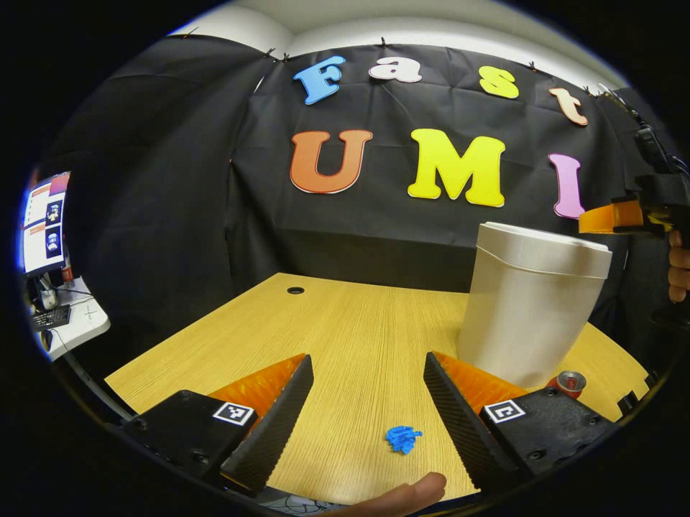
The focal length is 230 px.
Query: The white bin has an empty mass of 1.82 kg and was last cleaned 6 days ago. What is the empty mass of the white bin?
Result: The white bin has an empty mass of 1.82 kg.
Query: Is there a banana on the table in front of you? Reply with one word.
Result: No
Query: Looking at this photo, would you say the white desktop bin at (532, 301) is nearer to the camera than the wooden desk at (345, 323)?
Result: Yes.
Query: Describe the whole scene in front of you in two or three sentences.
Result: A light wooden table stands before a black curtain decorated with large colourful letters spelling 'Fast UMI'. A white bin and a red can are on the right side of the table, and a small crumpled-looking blue object lies between your gripper's jaws. A computer screen and keyboard are visible at the far left, and part of a person's hand shows at the right edge and a fingertip at the bottom.
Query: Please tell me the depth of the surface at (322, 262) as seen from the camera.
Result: 0.769 m.
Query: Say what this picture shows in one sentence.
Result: A gripper with two dark and orange jaws reaches over a wooden table holding a small blue object, a white bin and a red can, with colourful letters on a black curtain behind.
